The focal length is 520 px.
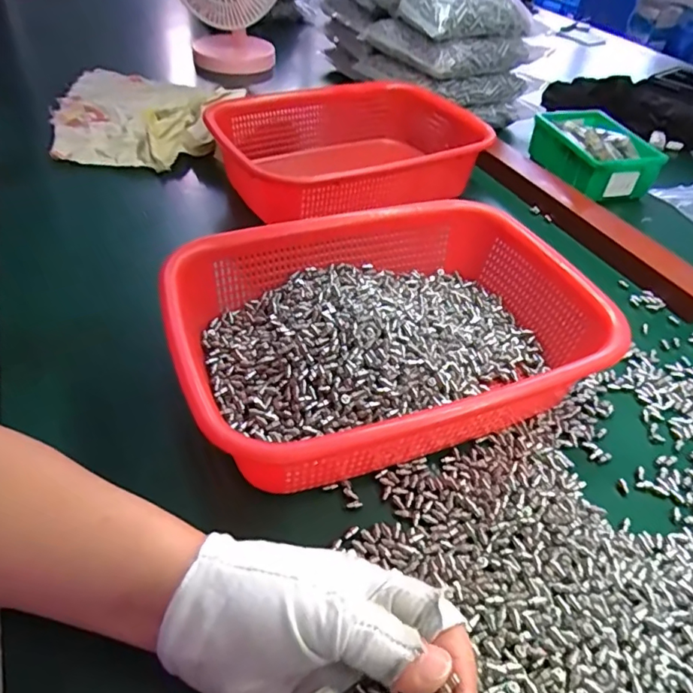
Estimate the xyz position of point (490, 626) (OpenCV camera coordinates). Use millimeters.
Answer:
(72, 140, 260)

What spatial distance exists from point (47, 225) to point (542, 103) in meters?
0.738

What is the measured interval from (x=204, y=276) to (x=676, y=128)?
2.385 ft

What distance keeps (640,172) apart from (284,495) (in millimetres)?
555

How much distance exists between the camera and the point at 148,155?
2.008 feet

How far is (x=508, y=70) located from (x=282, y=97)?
0.326 meters

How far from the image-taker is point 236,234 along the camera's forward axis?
0.388m

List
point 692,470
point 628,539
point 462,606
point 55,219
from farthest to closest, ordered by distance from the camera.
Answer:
1. point 55,219
2. point 692,470
3. point 628,539
4. point 462,606

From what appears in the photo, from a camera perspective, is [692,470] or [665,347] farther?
[665,347]

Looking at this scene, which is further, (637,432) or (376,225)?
(376,225)

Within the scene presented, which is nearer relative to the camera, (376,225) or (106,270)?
(376,225)

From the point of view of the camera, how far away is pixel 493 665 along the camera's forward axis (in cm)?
24.8

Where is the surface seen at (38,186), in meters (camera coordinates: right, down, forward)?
(-0.366, -0.190, 0.617)

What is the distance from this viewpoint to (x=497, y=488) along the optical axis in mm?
319

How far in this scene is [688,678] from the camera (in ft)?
0.838

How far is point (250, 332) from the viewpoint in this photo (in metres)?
0.391

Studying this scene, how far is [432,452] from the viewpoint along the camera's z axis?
33.9 cm

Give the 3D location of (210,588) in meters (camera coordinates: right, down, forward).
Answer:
(-0.052, 0.093, 0.200)

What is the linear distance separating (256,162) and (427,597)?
545 millimetres

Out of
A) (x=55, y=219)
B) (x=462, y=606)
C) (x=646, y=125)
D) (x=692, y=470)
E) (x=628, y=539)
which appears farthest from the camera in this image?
(x=646, y=125)

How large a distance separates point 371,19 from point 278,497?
2.265 ft

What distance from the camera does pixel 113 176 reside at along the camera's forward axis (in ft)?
1.987

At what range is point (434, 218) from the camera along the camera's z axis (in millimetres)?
438
